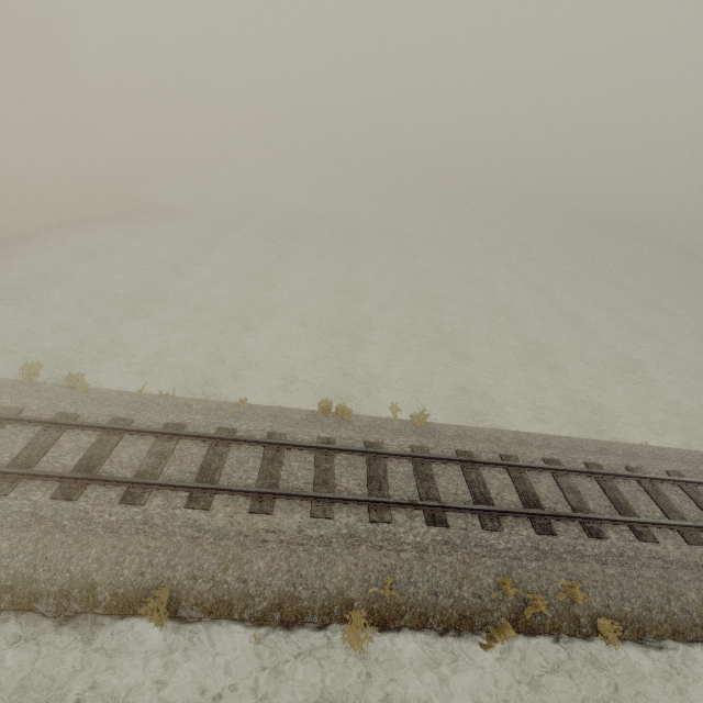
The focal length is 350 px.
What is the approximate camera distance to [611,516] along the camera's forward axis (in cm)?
927

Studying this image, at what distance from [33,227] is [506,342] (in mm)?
29869

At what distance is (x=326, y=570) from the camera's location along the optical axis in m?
7.46

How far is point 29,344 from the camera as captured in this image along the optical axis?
43.8 feet

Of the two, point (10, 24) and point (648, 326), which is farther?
point (10, 24)

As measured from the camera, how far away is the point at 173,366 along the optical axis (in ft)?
45.5

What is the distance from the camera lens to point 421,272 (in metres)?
27.7

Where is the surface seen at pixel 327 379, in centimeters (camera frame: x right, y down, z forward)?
(-99, 118, 1480)

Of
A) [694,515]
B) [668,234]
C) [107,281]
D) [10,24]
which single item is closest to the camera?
[694,515]

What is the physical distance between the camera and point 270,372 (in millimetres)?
14578

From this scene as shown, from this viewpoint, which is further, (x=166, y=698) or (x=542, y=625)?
(x=542, y=625)

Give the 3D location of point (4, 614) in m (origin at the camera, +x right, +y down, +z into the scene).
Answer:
(-6.45, 4.89, 6.54)

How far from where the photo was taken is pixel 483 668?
288 inches

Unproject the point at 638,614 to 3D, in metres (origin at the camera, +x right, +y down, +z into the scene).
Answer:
(6.44, 5.90, 7.88)

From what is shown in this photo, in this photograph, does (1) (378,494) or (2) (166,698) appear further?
(1) (378,494)

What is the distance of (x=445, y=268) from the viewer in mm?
29500

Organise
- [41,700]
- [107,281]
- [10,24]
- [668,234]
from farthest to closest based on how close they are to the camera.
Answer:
1. [668,234]
2. [10,24]
3. [107,281]
4. [41,700]

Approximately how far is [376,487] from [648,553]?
700 centimetres
